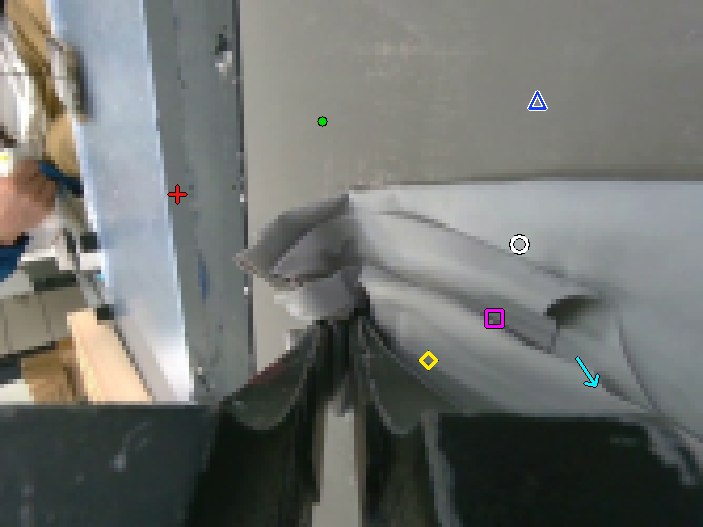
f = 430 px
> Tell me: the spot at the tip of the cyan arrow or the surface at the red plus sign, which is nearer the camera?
spot at the tip of the cyan arrow
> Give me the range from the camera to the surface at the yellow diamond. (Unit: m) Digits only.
0.119
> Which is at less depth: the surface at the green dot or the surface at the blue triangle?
surface at the blue triangle
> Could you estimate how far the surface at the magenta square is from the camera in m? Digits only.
0.106
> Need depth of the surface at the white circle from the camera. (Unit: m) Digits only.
0.099
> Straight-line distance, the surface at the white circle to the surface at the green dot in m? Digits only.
0.089
